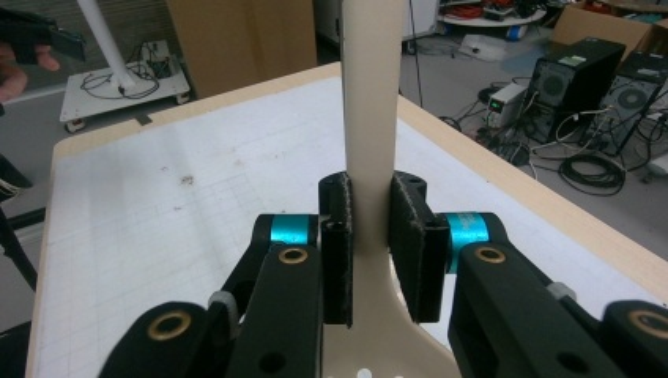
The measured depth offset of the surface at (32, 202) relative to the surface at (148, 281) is 110 centimetres.
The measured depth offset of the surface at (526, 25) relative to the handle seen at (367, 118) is 240 centimetres.
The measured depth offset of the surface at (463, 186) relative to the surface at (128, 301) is 10 centimetres.
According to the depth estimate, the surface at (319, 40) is 247 centimetres from the camera.
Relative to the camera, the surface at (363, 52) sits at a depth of 8 centimetres.
